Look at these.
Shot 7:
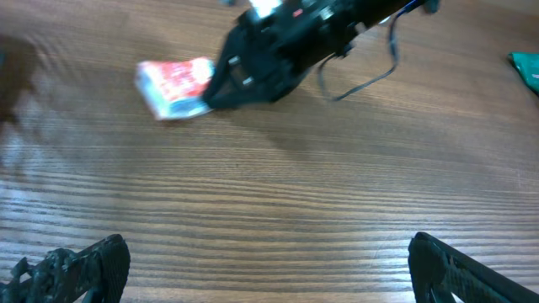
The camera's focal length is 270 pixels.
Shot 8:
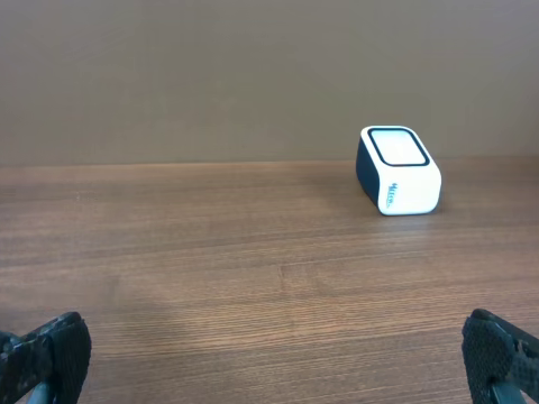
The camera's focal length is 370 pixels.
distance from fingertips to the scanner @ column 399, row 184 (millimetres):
409
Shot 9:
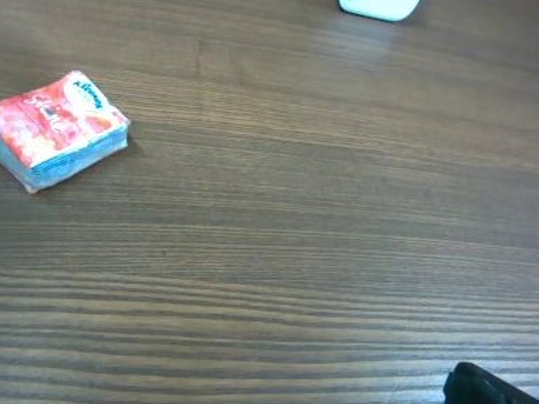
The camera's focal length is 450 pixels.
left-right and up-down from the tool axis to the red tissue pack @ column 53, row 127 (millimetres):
93 to the left, 14 up
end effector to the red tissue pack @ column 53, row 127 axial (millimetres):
181
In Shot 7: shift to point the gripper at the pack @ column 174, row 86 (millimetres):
89 to the left, 15 up
